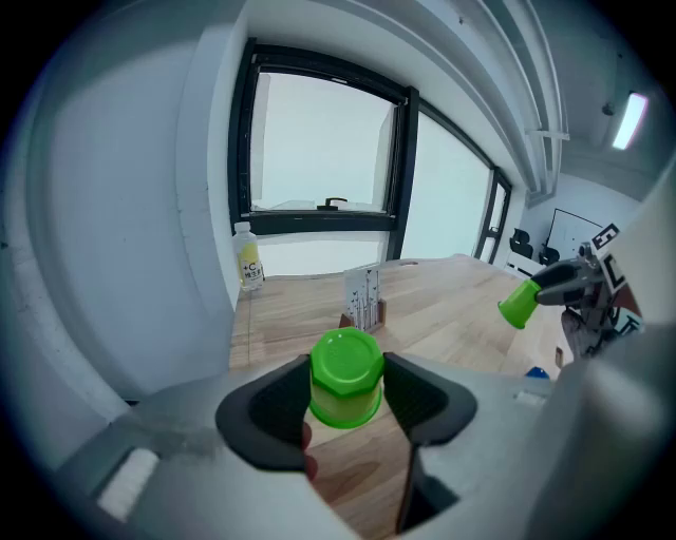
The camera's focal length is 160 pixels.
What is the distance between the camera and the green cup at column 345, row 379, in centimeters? 8.2 cm
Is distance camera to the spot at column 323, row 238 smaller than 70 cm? No
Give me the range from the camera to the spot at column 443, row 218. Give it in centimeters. 119.3 cm
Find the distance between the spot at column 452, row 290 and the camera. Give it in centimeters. 50.8 cm
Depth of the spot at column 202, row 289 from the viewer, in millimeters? 394 mm
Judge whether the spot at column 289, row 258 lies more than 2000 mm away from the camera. No
